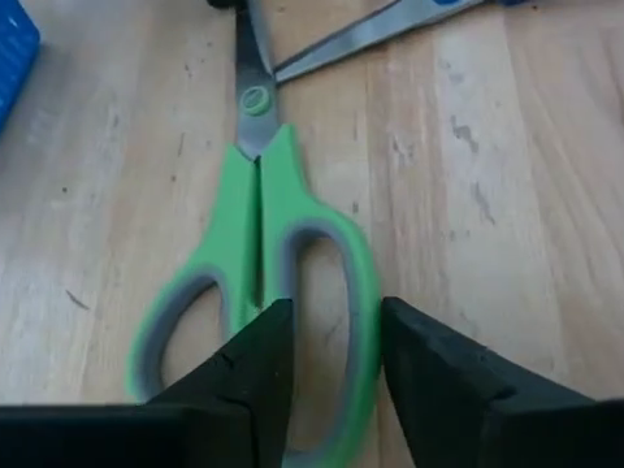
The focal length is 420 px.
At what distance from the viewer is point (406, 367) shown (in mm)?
87

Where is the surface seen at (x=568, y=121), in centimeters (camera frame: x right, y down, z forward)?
(7.5, -3.3, 12.6)

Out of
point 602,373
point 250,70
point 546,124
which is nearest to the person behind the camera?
point 602,373

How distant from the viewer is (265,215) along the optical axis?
129 millimetres

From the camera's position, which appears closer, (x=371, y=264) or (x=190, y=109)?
(x=371, y=264)

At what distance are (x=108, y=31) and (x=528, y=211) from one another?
19.3 cm

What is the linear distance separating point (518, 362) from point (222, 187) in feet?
0.334

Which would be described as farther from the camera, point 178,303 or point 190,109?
point 190,109

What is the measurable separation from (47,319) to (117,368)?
3.6cm

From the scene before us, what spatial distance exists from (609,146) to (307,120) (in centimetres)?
9.1

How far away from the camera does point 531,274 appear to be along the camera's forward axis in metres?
0.114

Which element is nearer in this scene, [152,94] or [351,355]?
[351,355]

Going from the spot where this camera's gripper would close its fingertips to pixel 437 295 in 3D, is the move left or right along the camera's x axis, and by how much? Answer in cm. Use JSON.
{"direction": "right", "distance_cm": 2.9}

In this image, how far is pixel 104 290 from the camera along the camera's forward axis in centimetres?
14.3

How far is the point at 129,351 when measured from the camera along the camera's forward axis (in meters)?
0.131

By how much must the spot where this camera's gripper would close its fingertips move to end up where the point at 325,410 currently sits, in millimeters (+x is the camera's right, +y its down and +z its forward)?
(-2, 26, 0)

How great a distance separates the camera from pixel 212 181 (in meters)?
0.149

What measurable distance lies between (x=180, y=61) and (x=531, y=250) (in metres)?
0.149

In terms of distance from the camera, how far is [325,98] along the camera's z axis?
15.0 cm

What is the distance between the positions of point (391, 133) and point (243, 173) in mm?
51

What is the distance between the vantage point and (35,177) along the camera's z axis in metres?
0.170

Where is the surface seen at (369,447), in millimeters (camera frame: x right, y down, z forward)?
(14, 53, 105)

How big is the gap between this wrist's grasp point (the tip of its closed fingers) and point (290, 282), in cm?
1.7

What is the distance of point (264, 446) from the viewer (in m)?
0.066

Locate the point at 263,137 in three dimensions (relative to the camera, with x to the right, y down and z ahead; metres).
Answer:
(-0.017, -0.033, 0.146)

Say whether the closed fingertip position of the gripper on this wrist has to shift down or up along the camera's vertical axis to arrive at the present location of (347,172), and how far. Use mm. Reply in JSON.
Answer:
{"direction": "up", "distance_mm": 40}

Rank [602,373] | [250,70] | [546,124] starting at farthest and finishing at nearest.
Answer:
[250,70]
[546,124]
[602,373]
